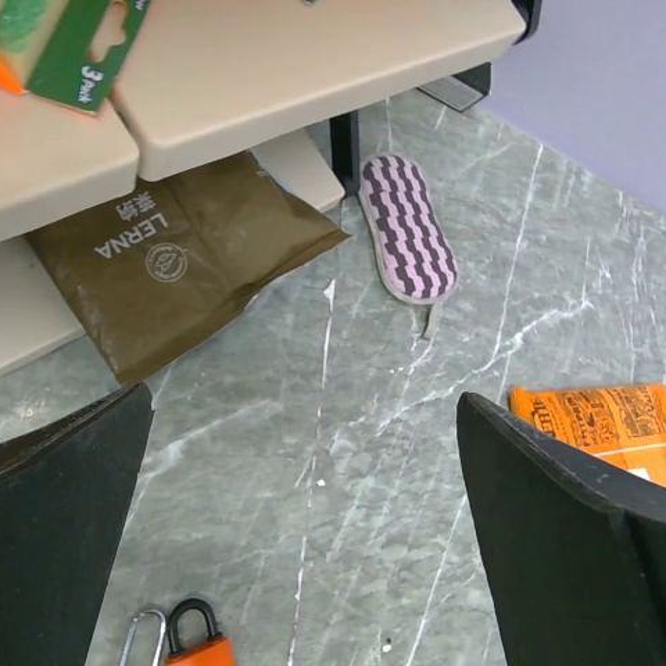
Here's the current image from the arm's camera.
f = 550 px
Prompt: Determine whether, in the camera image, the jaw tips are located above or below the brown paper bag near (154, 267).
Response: below

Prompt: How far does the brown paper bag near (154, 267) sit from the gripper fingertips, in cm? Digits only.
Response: 24.0

